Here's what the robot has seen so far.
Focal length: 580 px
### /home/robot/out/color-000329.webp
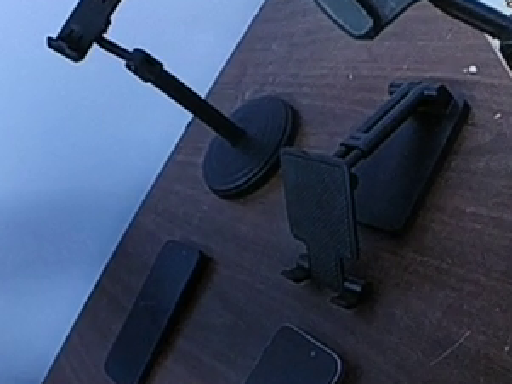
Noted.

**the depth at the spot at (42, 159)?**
Around 0.651 m.

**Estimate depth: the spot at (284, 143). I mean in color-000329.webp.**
Around 0.513 m.

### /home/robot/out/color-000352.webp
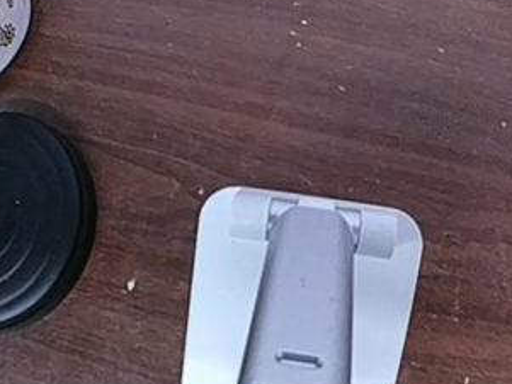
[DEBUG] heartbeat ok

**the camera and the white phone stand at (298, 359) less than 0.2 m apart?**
Yes.

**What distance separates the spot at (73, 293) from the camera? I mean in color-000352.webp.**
Around 0.261 m.

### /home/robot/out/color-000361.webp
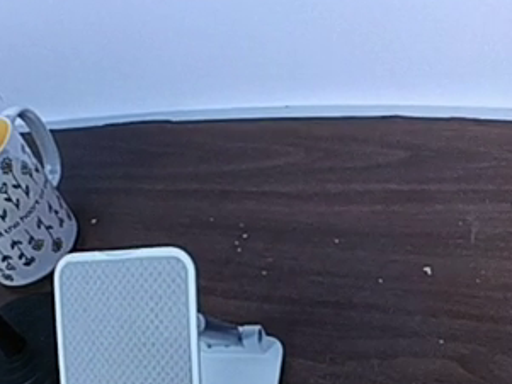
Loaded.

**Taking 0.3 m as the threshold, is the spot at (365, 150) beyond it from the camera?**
Yes.

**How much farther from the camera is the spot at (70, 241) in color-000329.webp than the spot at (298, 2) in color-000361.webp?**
0.214 m.

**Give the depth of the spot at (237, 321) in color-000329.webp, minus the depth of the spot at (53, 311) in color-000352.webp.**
0.188 m.

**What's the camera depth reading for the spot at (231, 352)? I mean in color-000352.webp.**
Around 0.172 m.

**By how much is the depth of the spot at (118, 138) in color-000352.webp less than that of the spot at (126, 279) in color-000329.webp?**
0.328 m.

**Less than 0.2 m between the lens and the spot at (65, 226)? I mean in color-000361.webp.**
No.

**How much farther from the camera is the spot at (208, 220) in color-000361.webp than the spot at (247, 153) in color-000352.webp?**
0.180 m.

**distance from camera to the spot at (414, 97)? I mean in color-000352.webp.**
Around 0.270 m.

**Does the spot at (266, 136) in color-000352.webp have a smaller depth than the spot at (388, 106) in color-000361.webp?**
Yes.

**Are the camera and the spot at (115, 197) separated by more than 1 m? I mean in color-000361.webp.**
No.

